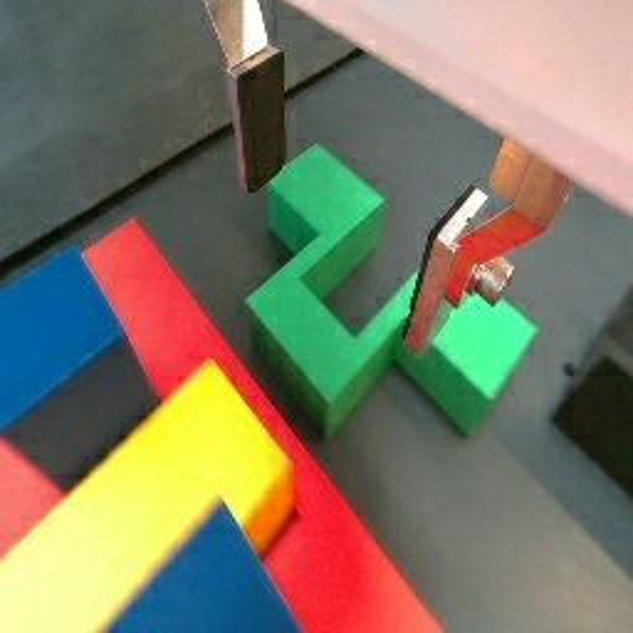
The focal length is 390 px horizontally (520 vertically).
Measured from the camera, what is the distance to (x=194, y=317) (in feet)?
0.534

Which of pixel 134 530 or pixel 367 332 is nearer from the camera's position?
pixel 134 530

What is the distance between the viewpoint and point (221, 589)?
6.8cm

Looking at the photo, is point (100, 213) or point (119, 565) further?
point (100, 213)

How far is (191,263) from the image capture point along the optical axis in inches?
9.86

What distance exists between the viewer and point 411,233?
267 millimetres

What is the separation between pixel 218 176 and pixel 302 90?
115 millimetres

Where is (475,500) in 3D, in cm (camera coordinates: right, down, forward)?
(8.0, 6.5, 18.4)

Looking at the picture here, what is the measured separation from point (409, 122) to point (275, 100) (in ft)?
0.676

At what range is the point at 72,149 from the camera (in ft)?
0.835

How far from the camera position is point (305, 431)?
19.8 centimetres

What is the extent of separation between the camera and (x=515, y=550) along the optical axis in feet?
0.571

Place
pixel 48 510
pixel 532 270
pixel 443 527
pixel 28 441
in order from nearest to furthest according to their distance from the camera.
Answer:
pixel 28 441
pixel 48 510
pixel 443 527
pixel 532 270

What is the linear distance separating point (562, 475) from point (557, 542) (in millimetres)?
26

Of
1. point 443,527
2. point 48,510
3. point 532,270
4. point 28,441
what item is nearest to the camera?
point 28,441

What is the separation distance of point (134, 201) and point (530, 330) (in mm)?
260

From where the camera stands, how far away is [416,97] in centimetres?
34.9

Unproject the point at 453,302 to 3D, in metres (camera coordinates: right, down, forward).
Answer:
(0.044, -0.004, 0.118)

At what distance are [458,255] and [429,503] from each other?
0.357 ft

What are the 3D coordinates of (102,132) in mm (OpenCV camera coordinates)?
(-142, -96, 263)

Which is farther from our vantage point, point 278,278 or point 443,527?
point 278,278

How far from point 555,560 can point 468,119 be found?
26.8 cm

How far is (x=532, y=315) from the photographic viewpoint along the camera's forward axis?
0.237 meters
